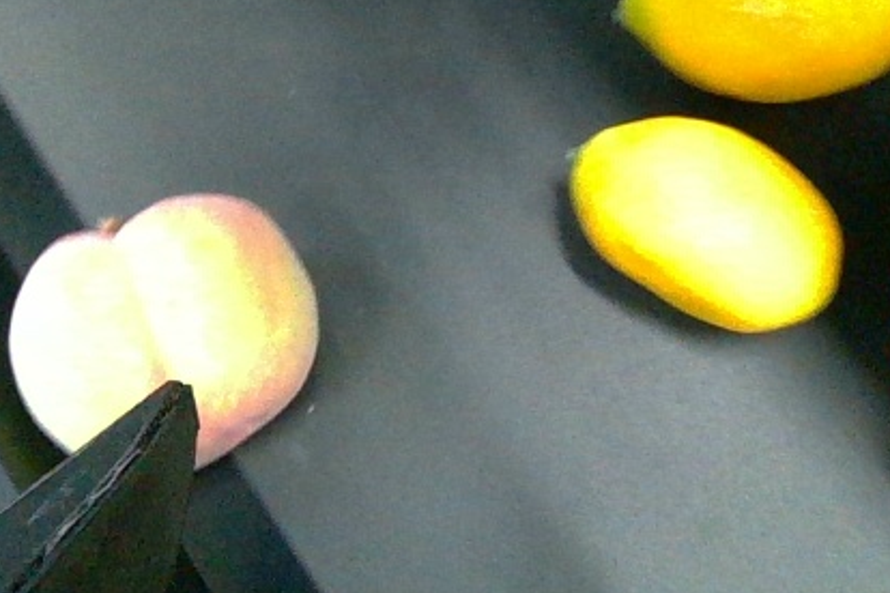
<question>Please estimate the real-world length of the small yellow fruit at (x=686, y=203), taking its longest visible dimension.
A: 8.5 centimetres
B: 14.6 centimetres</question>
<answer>A</answer>
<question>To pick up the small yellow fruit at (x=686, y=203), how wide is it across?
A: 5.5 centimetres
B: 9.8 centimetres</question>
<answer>A</answer>
